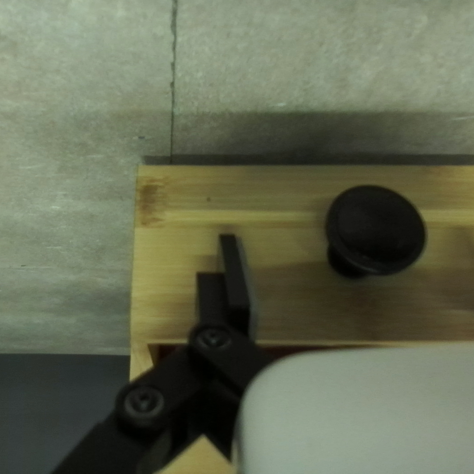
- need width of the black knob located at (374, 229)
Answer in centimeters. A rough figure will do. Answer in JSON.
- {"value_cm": 3}
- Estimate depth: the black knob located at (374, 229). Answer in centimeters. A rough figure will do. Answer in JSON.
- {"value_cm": 16}
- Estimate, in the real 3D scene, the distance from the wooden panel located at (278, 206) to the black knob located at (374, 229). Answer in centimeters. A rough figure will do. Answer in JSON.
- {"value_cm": 3}
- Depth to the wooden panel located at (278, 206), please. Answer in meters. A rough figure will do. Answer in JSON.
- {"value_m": 0.17}
